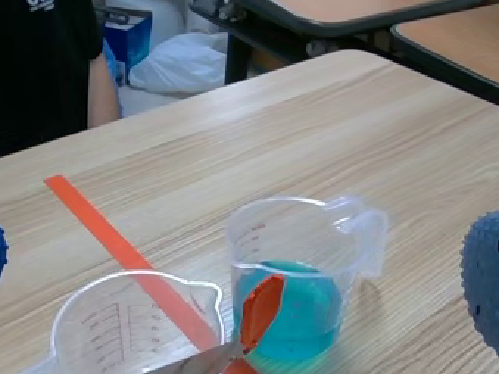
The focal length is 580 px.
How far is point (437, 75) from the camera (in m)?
0.88
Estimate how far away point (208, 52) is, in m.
2.18
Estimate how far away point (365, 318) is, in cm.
43.9
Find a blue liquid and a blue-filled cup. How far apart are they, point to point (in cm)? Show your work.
Blue liquid: at (303, 332), depth ≈ 37.7 cm
Blue-filled cup: at (317, 243), depth ≈ 42.3 cm
Gap across the image ≈ 5.8 cm
Depth gap = 42.3 − 37.7 = 4.6 cm
Distance = √(gap across the image² + depth gap²) = √(5.8² + 4.6²) = 7.4 cm
